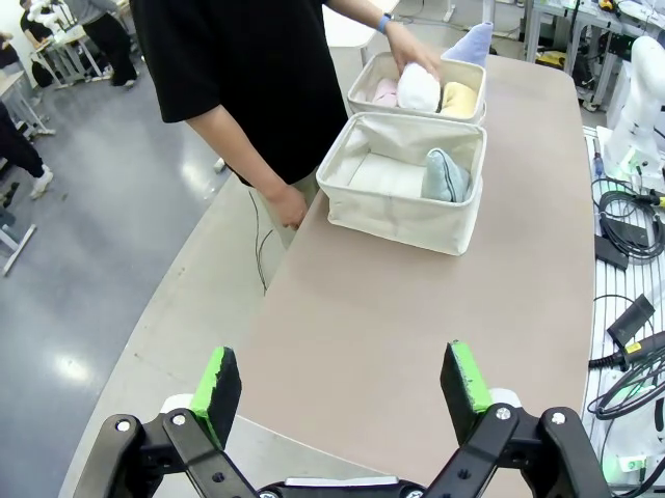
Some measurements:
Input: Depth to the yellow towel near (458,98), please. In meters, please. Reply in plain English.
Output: The depth is 0.76 m.
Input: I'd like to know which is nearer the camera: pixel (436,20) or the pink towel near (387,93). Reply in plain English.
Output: It looks like the pink towel near (387,93) is nearer.
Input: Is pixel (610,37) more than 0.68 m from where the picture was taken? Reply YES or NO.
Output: YES.
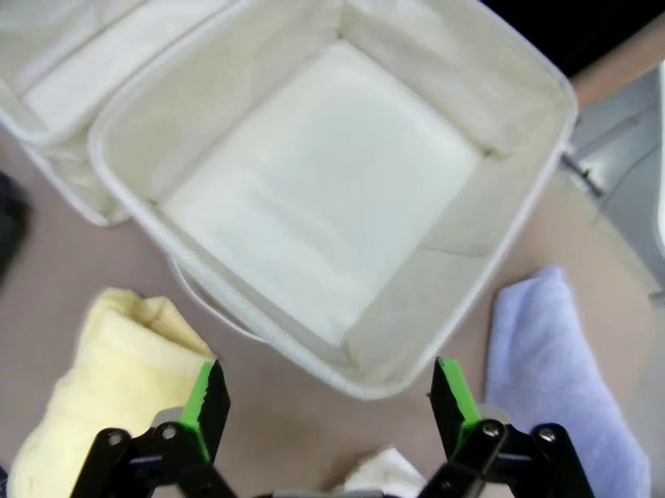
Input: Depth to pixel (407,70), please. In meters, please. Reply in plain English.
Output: The depth is 0.33 m.
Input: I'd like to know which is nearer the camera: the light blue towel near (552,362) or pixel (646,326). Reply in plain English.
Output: It looks like the light blue towel near (552,362) is nearer.
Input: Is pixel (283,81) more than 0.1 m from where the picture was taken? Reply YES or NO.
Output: YES.
